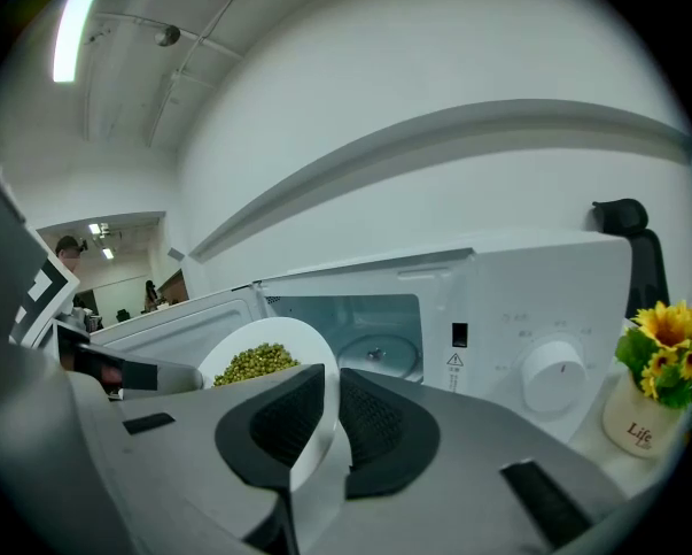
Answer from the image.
Input: Locate the bowl and estimate the distance from the camera (centimeters). Don't guess: give null if it isn't shown.
Output: <303, 339>, 13.4 cm
Input: What's the camera depth reading for the peas at pixel <251, 363>? Don't guess: give null if it isn't shown.
Output: about 12.9 cm
Input: From where this photo was taken, how far away is pixel <474, 179>?
Output: about 59.5 cm
